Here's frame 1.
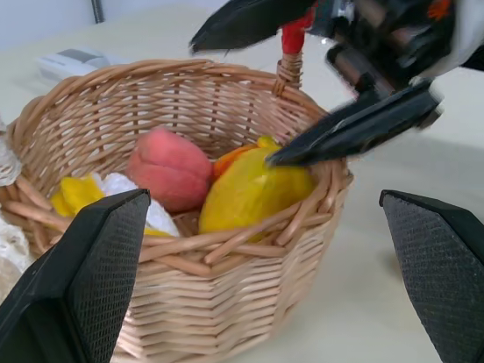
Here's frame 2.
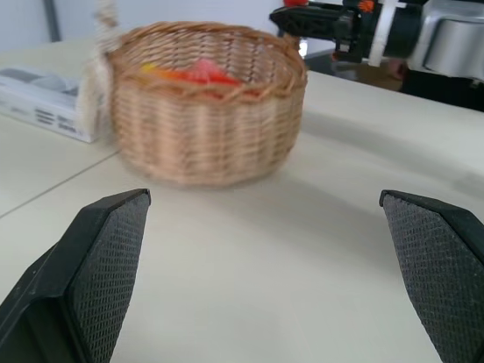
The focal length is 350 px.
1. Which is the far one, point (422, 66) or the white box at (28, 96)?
Given point (422, 66) and the white box at (28, 96), the farther one from the lens is the white box at (28, 96).
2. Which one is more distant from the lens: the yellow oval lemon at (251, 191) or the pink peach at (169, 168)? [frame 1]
Comparing the pink peach at (169, 168) and the yellow oval lemon at (251, 191), the more distant object is the pink peach.
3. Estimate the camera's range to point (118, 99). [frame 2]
From the lens, point (118, 99) is about 28.3 cm away.
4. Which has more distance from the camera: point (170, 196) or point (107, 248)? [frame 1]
Of point (107, 248) and point (170, 196), the one sitting further away is point (170, 196).
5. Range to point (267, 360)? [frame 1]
From the lens, point (267, 360) is about 19.1 cm away.
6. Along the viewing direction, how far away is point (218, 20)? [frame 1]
Seen from the camera, point (218, 20) lies at a depth of 18.1 cm.
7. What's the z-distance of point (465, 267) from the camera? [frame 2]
The z-distance from the camera to point (465, 267) is 6.8 cm.
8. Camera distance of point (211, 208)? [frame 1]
The z-distance from the camera to point (211, 208) is 22.0 cm.
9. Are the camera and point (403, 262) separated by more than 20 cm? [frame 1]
nope
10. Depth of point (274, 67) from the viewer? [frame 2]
From the look of it, point (274, 67) is 38.0 cm from the camera.
